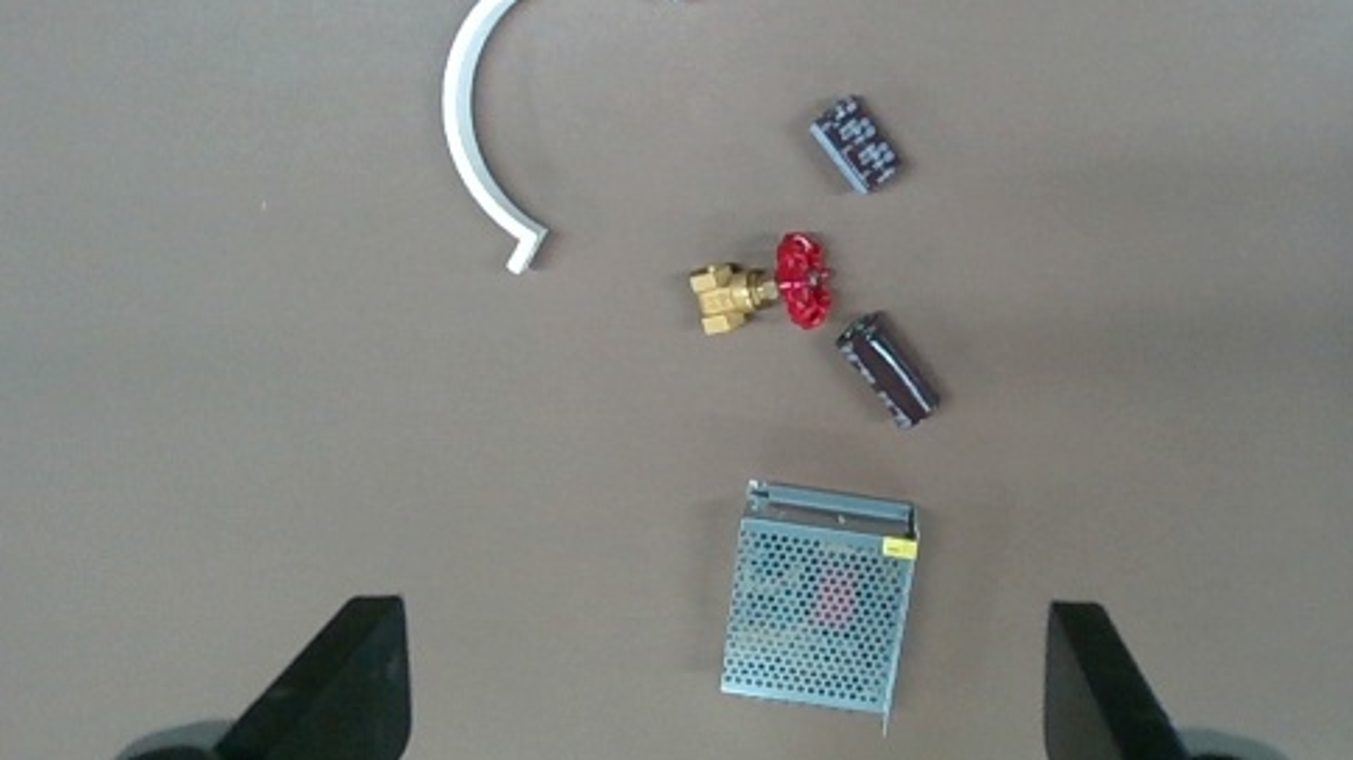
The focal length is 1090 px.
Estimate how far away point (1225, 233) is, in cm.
59.7
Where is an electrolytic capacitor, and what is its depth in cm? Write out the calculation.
Pixel: (887, 370)
Endpoints: (855, 323), (922, 419)
Size in pixels = sqrt((922 - 855)**2 + (419 - 323)**2) = 117 px
Real size ~ 6.5 cm
Distance from the camera = focal length * real size / size in pixels = 1090 * 6.5 / 117 = 60.6 cm
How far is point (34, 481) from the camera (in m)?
0.659
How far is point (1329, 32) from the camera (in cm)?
57.3
